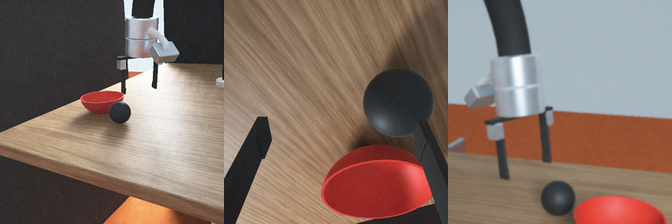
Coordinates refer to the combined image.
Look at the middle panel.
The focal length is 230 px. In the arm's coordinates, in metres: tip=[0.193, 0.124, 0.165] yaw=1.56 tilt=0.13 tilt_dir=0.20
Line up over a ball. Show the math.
Ball: pixel (397, 101)
Going straight down, the gripper lands at: (342, 58)
Offset right in the picture: about 0.039 m
Offset up in the picture: about -0.006 m
Picture right, in the arm's axes = (cos(yaw), sin(yaw)) = (cos(1.56), sin(1.56)) = (0.011, 1.000)
Picture up, in the arm's axes = (-sin(yaw), cos(yaw)) = (-1.000, 0.011)
Move = offset right * picture right + offset up * picture up = 0.039 * (0.011, 1.000) + (-0.006) * (-1.000, 0.011) = (0.006, 0.039) m
Goal = tip + move = (0.193, 0.124) + (0.006, 0.039) = (0.199, 0.163) m
Length of the move = sqrt(0.006^2 + 0.039^2) = 0.039 m
Lined up already (within 0.02 m)? 0.039 >= 0.02, so no
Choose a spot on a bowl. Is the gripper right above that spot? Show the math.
Bowl: pixel (375, 183)
Going straight down, the gripper lands at: (342, 58)
Offset right in the picture: about 0.049 m
Offset up in the picture: about -0.182 m
Picture right, in the arm's axes = (cos(yaw), sin(yaw)) = (cos(1.56), sin(1.56)) = (0.011, 1.000)
Picture up, in the arm's axes = (-sin(yaw), cos(yaw)) = (-1.000, 0.011)
Move = offset right * picture right + offset up * picture up = 0.049 * (0.011, 1.000) + (-0.182) * (-1.000, 0.011) = (0.183, 0.047) m
Goal = tip + move = (0.193, 0.124) + (0.183, 0.047) = (0.376, 0.171) m
Length of the move = sqrt(0.183^2 + 0.047^2) = 0.189 m
Lined up (within 0.02 m)? 0.189 >= 0.02, so no
